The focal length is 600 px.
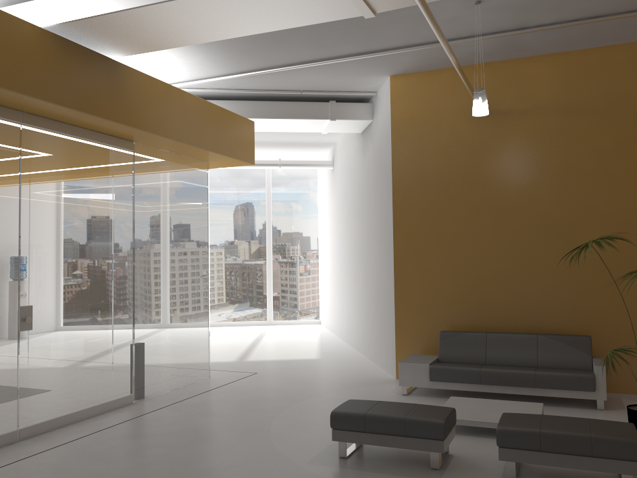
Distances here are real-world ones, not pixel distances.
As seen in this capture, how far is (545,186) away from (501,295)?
1586 millimetres

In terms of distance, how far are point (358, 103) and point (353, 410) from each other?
615cm

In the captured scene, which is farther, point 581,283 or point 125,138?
point 581,283

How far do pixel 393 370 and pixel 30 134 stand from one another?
5.83 meters

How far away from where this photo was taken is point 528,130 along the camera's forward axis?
822 cm

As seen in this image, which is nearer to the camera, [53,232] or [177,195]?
[53,232]

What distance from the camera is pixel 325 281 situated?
15.9m

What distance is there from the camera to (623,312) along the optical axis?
25.3 feet

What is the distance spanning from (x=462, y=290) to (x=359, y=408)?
3.63 metres

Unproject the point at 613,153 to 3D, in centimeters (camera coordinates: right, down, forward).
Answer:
(382, -110, 782)

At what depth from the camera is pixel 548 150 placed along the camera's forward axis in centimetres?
812

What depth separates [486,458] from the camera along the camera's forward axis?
524 centimetres

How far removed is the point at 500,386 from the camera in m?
7.26

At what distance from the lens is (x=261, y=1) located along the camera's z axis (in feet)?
17.2

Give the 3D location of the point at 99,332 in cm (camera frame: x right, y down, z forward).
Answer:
(-255, 109, 695)

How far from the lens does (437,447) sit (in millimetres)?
4937

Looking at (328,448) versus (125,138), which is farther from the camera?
(125,138)

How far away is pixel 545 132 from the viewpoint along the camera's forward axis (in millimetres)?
8142

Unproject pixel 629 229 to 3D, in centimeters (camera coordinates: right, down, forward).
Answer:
(397, -12, 773)

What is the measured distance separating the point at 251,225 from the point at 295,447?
1145 cm

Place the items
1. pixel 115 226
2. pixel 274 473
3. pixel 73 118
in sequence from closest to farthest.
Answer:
pixel 274 473 → pixel 73 118 → pixel 115 226

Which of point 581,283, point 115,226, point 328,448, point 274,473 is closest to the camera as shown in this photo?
point 274,473

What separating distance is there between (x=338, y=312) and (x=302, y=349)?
203cm
